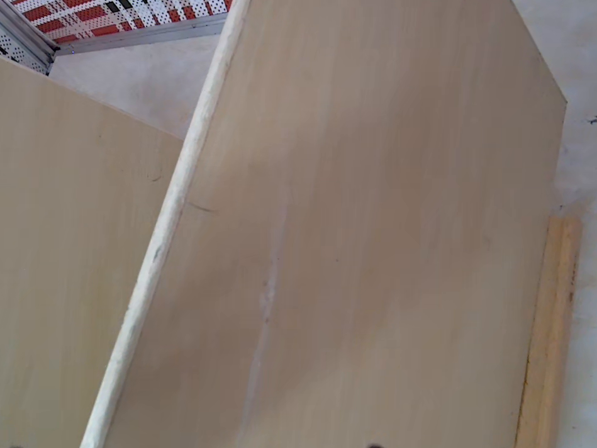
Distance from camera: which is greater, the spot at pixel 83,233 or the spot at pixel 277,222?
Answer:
The spot at pixel 83,233
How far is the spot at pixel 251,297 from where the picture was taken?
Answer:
14.9 cm
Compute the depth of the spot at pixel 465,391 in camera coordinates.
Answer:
27.6 cm
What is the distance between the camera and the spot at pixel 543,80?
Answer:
36.1 cm
